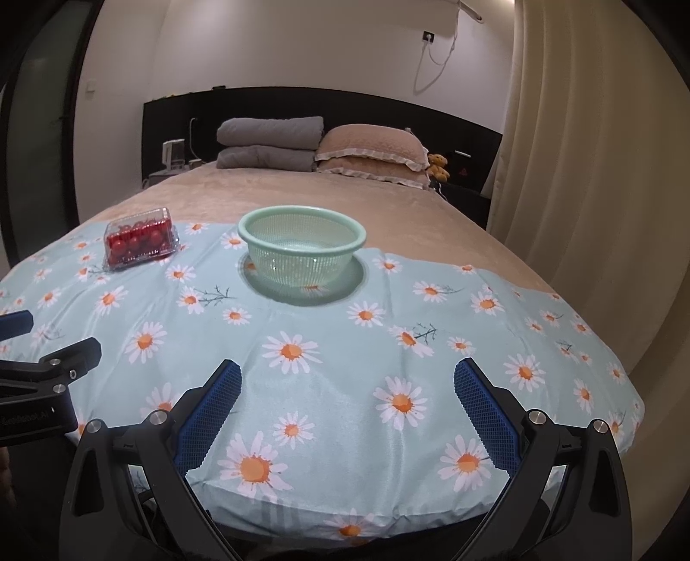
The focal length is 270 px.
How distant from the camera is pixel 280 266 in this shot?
1.206 ft

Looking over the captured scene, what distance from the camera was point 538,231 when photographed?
116.2 cm

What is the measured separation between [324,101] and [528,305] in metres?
1.81

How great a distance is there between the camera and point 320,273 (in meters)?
0.39

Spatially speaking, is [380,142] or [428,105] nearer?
[380,142]

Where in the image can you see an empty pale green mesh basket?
[302,246]

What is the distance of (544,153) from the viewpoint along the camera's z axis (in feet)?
3.33

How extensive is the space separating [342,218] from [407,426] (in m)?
0.37

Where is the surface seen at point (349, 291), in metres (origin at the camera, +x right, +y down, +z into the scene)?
(0.009, 0.006, 0.416)

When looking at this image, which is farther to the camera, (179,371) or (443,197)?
(443,197)

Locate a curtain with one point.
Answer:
(604, 173)

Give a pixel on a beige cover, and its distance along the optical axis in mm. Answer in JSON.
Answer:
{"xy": [311, 194], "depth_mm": 910}

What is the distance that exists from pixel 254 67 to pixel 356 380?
2.21m

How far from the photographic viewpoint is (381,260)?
0.50m

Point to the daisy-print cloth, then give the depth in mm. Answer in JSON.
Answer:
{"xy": [345, 345], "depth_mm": 314}

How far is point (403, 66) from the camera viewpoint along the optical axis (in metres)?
1.43

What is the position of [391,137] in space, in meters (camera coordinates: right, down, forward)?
(0.286, -0.899, 1.399)

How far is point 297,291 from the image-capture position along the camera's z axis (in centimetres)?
39.8

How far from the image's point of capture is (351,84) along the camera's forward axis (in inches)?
59.70

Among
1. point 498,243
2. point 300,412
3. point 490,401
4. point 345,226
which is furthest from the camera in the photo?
point 498,243

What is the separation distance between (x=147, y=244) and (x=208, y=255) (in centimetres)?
13.1
